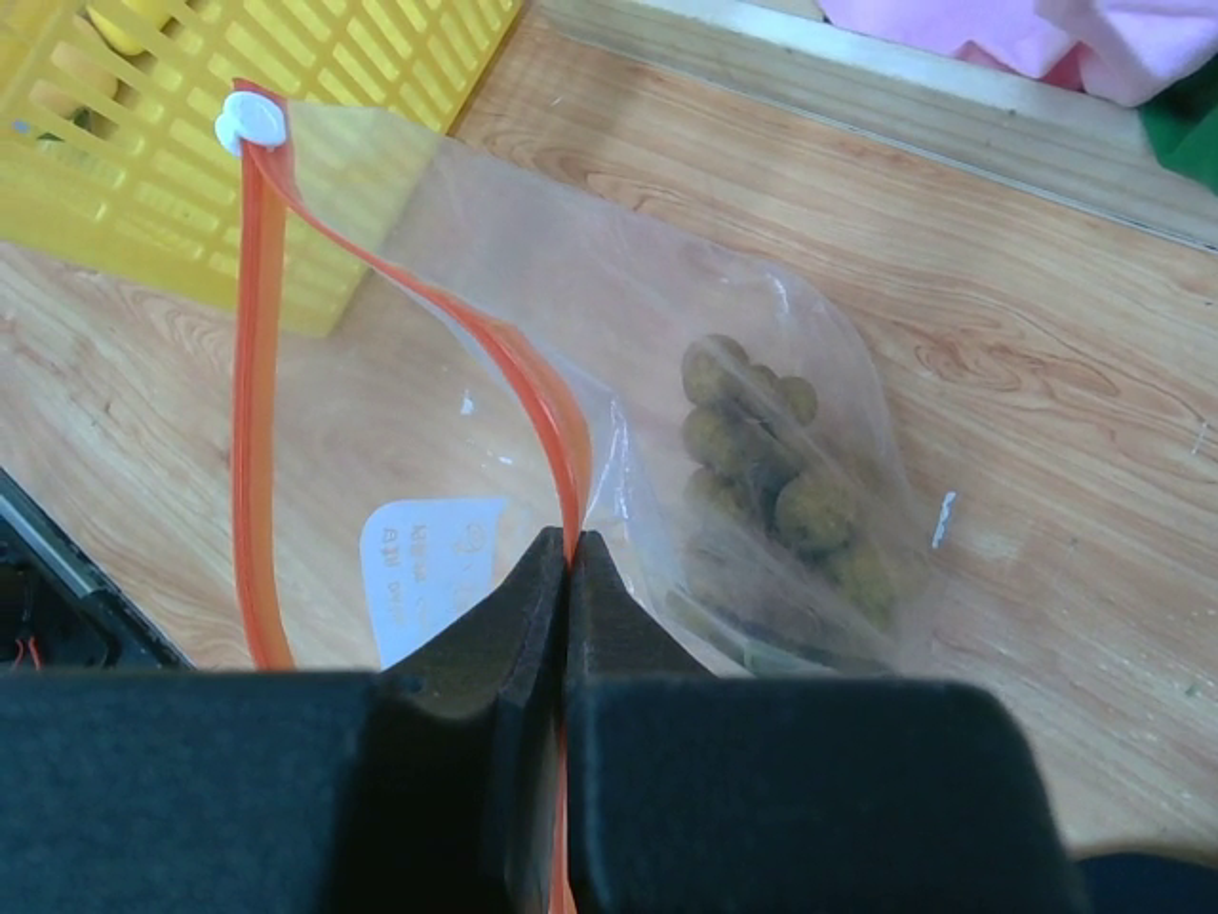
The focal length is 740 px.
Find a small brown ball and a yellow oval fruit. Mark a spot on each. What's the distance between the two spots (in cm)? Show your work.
Small brown ball: at (716, 360), depth ≈ 36.5 cm
Yellow oval fruit: at (69, 58), depth ≈ 26.3 cm
Offset across the image ≈ 26.5 cm
Depth offset = 36.5 - 26.3 = 10.2 cm
Distance = sqrt(offset across the image^2 + depth offset^2) = sqrt(26.5^2 + 10.2^2) = 28.4 cm
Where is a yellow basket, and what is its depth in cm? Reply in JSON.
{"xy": [120, 181], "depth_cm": 30.3}
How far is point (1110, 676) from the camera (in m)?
0.293
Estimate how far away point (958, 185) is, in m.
0.352
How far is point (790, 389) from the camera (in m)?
0.350
